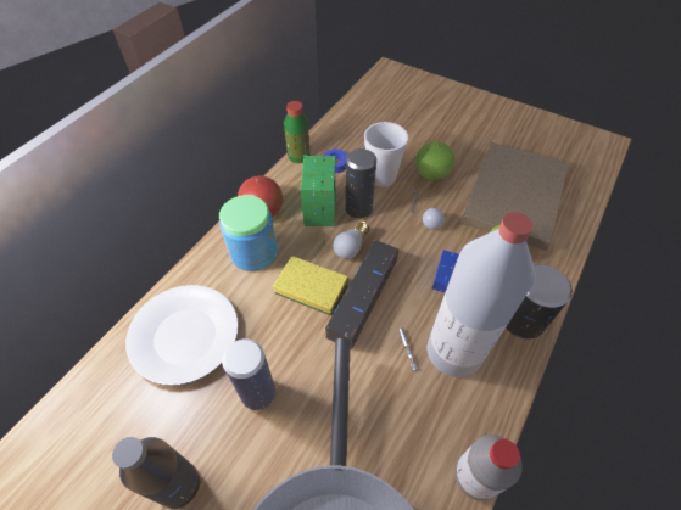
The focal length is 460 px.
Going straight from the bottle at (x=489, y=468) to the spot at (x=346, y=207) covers 20.2 inches.
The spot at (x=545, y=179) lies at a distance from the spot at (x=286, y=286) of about 21.8 inches.
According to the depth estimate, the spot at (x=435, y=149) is 35.3 inches from the camera.
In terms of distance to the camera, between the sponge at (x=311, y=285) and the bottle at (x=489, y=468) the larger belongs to the sponge.
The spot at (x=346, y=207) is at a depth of 34.6 inches.
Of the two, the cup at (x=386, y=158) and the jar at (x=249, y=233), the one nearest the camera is the jar.
